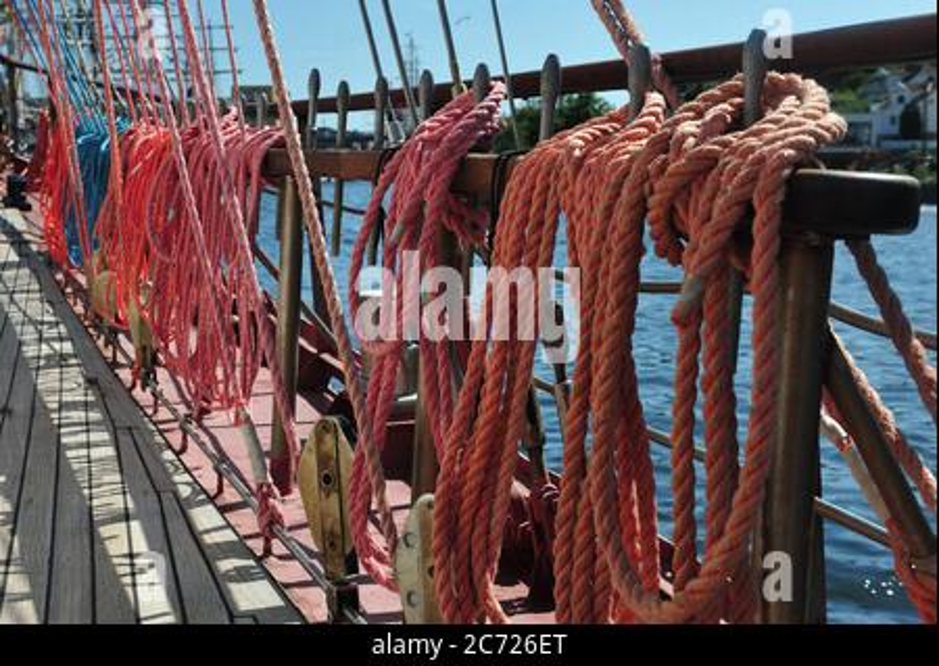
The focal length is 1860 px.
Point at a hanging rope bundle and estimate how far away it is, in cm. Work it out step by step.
Pixel: (606, 381)
Edge pixels: (560, 614), (727, 84)
Size in pixels = √((727 - 560)² + (614 - 84)²) = 556 px
True size ≈ 95.1 cm
Distance = focal length × true size / size in pixels = 1860 × 95.1 / 556 = 318.1 cm
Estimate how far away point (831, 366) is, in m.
3.040
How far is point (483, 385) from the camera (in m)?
3.616
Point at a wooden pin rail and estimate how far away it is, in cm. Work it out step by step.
Pixel: (804, 188)
Edge pixels: (266, 163), (917, 207)
Size in pixels = √((917 - 266)² + (207 - 163)²) = 652 px
True size ≈ 100.1 cm
Distance = focal length × true size / size in pixels = 1860 × 100.1 / 652 = 285.6 cm
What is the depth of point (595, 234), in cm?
321.4
